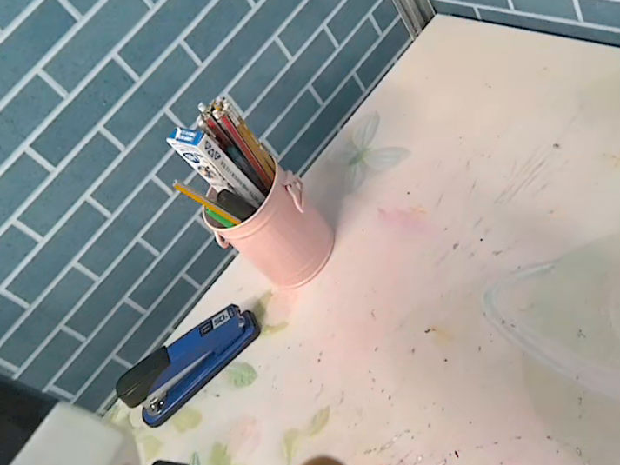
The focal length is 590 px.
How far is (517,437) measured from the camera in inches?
17.82

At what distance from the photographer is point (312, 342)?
603mm

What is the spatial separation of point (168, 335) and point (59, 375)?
0.439 ft

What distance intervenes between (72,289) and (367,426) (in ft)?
1.213

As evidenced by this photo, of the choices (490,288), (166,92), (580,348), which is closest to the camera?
(580,348)

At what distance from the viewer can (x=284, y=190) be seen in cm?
58.2

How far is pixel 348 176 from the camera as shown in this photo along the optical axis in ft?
2.291

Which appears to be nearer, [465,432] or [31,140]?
[465,432]

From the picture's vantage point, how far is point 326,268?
643 mm

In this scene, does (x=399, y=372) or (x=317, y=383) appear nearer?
(x=399, y=372)

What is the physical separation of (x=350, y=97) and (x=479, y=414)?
456 mm

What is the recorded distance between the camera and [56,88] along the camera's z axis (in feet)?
1.936

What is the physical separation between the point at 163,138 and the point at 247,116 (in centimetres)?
10.9

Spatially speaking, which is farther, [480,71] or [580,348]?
[480,71]

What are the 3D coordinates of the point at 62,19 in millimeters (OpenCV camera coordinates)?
(-244, -198, 568)

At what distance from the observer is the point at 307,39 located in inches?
28.79

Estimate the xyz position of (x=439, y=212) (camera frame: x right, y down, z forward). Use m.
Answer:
(0.133, -0.021, 0.597)

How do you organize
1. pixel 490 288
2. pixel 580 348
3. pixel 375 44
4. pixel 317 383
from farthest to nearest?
pixel 375 44 → pixel 317 383 → pixel 490 288 → pixel 580 348

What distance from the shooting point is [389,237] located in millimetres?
617

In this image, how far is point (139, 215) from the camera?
694mm

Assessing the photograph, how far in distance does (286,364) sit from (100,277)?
249mm

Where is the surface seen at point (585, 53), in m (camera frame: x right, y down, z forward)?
(0.292, -0.178, 0.601)

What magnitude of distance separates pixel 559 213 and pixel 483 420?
184 mm
